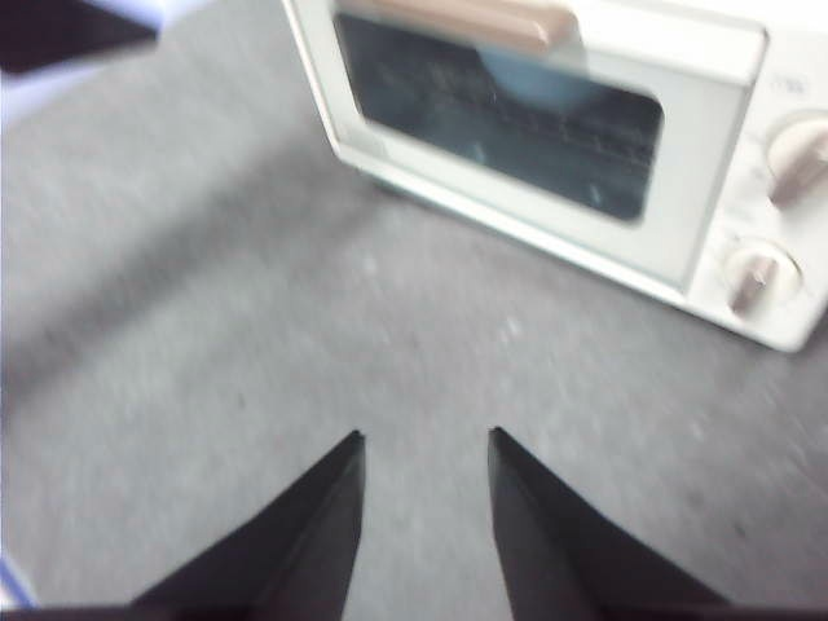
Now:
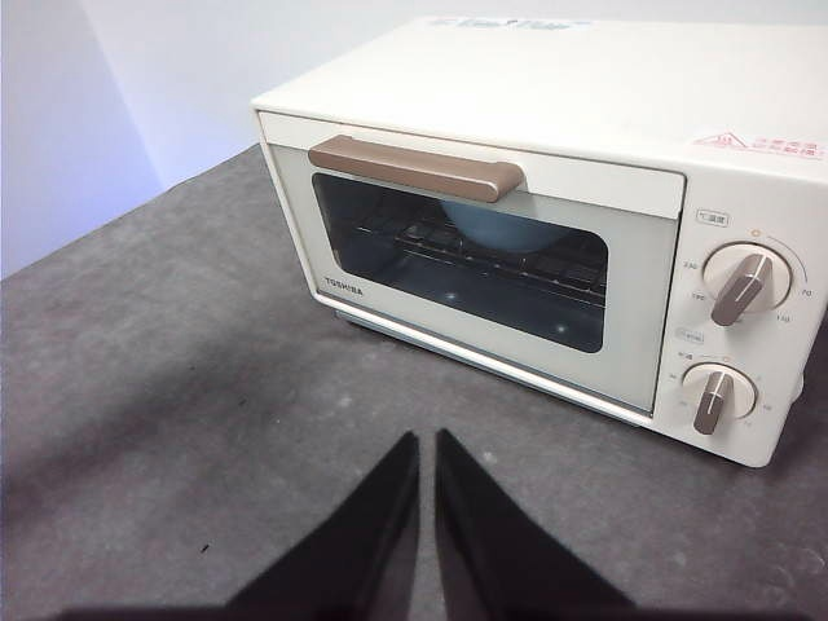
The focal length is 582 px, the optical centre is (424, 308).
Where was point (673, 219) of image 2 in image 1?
[745, 85]
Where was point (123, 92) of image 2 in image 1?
out of view
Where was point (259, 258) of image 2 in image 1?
[275, 103]
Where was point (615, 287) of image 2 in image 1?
[666, 160]
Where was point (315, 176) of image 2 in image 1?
[336, 17]
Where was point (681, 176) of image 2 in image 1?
[761, 36]
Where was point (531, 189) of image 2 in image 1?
[585, 43]
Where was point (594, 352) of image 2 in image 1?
[632, 224]
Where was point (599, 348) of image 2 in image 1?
[638, 220]
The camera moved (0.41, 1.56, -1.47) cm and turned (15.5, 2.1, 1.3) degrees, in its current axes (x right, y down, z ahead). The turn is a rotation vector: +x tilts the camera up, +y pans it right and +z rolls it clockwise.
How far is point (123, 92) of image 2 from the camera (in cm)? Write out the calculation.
Match in image 1: out of view, so can't triangulate
Depth by eye ≈ 101.0 cm
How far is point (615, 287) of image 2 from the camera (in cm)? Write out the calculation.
Match in image 1: (666, 160)
Lens distortion: small
With the camera's turn undone = (666, 160) rotated by (-15.5, -2.1, -1.3) degrees = (633, 317)
Parallax in y = 317 - 287 = 30 px
Pixels from centre = 317 - 308 = 9 px
Depth = (focal length × move down - pixels from centre × move ahead) / parallax = (582 × 1.56 - 9 × (-1.47)) / 30 = (907.92 - (-13.23)) / 30 = 921.15 / 30 = 30.7 cm
